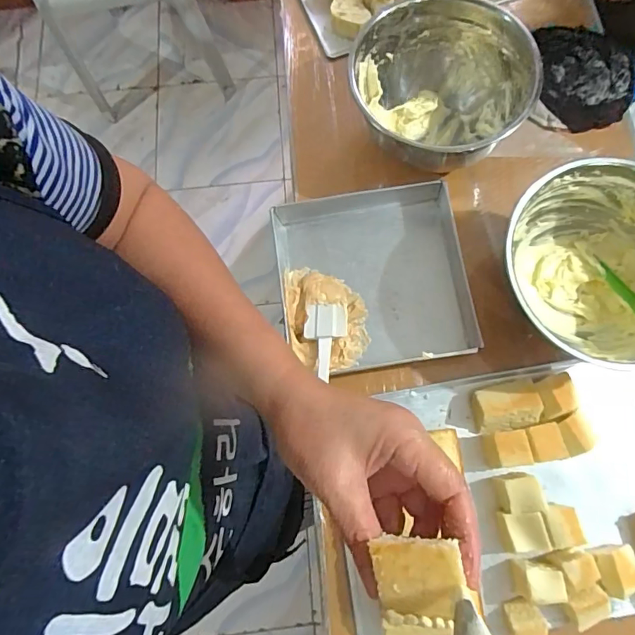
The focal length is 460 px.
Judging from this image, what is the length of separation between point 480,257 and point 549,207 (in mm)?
102

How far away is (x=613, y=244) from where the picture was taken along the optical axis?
0.509 metres

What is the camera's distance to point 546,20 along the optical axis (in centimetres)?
59.4

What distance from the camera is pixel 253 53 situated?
1.500 meters

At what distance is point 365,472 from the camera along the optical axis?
0.241 meters

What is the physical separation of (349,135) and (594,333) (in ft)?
1.296

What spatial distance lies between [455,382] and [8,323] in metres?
0.438

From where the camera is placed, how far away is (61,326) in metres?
0.209

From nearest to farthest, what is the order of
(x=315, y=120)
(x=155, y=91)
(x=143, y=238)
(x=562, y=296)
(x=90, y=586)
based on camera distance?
1. (x=90, y=586)
2. (x=143, y=238)
3. (x=562, y=296)
4. (x=315, y=120)
5. (x=155, y=91)

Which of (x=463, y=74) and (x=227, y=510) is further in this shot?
(x=463, y=74)

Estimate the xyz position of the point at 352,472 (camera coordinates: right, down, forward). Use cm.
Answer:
(1.9, 7.7, 23.7)

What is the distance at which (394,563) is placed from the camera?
0.217 metres

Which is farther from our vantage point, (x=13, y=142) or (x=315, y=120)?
(x=315, y=120)

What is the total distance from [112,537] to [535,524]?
1.302 feet

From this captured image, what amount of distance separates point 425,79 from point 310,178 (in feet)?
0.639

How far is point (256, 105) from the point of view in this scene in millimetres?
1439

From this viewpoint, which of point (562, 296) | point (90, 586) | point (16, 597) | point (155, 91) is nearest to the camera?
point (16, 597)

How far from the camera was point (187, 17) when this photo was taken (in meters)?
1.188

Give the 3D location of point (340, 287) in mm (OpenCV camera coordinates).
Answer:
(30, -38, 559)

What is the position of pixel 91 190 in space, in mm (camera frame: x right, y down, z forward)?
(-130, -75, 282)

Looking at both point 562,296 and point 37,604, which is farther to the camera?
point 562,296

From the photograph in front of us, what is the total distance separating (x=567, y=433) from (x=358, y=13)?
59.9 cm

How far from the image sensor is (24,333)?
0.196 metres
